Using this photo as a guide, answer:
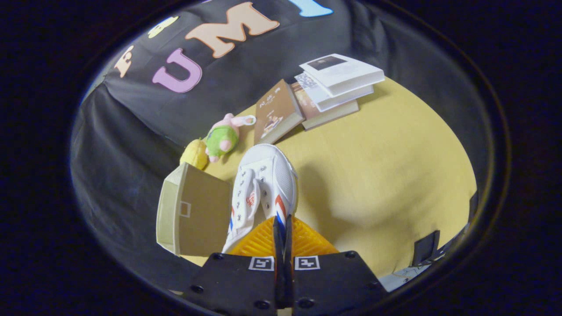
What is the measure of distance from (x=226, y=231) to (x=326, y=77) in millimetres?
532

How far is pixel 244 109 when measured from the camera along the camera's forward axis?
77.4cm

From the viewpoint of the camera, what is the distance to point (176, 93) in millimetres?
561

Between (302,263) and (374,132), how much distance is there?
31.6 cm

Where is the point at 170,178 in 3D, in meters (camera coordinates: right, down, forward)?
(-0.397, 0.059, 0.384)

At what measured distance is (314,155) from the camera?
0.33 m

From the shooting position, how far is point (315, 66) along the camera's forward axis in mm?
360

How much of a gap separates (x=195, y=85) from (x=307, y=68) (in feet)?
2.00

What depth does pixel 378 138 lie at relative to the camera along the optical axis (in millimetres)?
260

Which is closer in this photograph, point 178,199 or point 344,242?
point 344,242

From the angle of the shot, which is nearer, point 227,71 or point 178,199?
point 178,199

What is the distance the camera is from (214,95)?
0.65 m

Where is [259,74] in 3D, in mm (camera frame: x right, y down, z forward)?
(-127, -519, 594)

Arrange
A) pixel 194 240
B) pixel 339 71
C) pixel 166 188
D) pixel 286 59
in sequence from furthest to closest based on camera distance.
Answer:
pixel 286 59
pixel 166 188
pixel 339 71
pixel 194 240

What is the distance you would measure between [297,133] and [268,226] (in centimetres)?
31.1

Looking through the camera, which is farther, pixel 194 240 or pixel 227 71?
pixel 227 71

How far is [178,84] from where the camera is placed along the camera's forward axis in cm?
51.5

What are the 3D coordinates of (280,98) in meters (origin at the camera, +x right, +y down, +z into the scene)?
(-0.013, -0.234, 0.406)

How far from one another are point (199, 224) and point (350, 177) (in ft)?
1.17

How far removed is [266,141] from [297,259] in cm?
36.0

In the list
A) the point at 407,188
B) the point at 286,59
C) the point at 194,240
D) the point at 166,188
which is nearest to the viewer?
the point at 407,188

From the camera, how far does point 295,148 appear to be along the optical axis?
0.36 meters

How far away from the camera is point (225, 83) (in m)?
0.60
